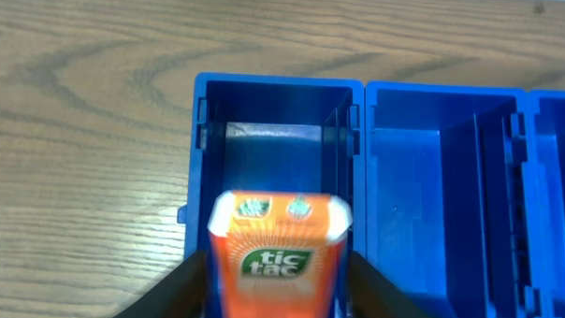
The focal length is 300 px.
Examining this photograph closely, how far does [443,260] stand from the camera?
244 mm

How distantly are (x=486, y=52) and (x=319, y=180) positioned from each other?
19.5 centimetres

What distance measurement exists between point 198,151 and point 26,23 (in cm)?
22.9

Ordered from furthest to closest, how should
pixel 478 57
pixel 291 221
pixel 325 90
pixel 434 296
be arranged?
pixel 478 57 → pixel 434 296 → pixel 325 90 → pixel 291 221

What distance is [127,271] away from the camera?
23.1 centimetres

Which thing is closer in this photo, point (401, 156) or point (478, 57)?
point (401, 156)

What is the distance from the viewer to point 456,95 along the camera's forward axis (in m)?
0.186

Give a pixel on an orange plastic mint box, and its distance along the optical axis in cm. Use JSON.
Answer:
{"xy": [278, 254], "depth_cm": 7.6}

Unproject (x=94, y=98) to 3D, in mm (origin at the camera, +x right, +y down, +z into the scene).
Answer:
(-159, -51, 249)

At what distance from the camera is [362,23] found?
0.274 meters

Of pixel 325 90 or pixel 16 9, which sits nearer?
pixel 325 90

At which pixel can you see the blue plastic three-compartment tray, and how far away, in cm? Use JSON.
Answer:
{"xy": [278, 79], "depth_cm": 17.9}

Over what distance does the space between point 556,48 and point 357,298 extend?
1.121 ft

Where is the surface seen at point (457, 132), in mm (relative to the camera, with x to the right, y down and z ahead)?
(133, -20, 235)

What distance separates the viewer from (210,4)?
0.268m

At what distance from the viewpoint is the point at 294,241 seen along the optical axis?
0.075 metres

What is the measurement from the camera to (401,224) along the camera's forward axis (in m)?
0.247

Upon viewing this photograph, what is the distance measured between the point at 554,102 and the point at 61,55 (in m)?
0.368

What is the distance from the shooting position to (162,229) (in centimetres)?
23.7
